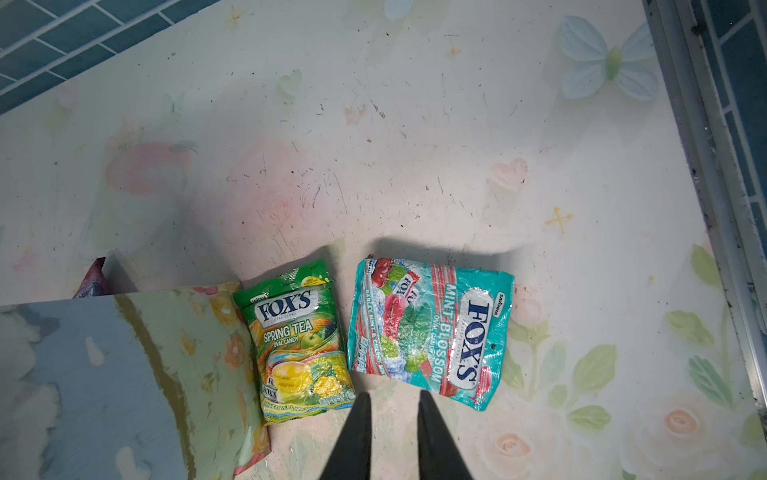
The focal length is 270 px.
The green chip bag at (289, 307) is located 9.7 inches from the end effector's fingertips.
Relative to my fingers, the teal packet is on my right.
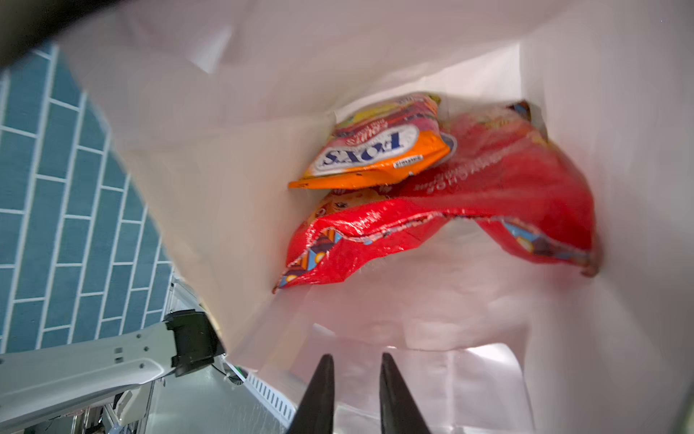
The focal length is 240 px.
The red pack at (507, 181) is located 5.5 inches from the end effector's fingertips.
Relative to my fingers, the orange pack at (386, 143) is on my right.
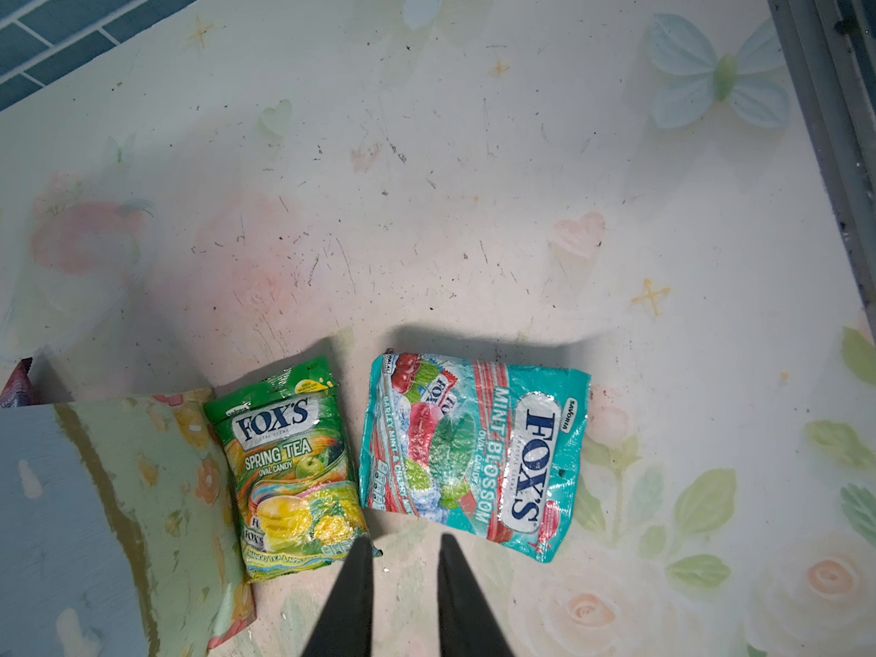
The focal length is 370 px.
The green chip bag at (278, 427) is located 9.6 inches from the end effector's fingertips.
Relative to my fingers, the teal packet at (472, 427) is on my right.
